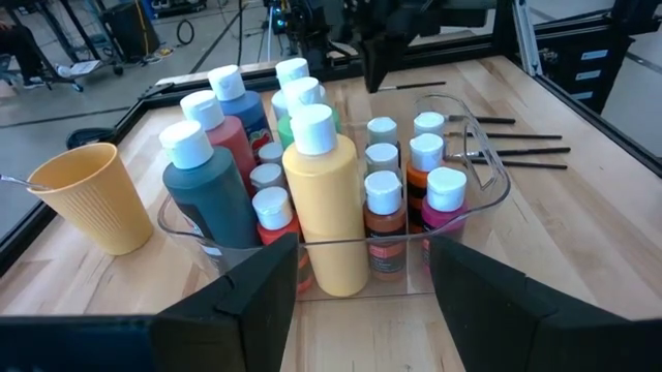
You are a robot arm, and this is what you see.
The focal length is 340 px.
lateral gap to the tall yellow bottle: 2 cm left
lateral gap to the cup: 24 cm left
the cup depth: 31 cm
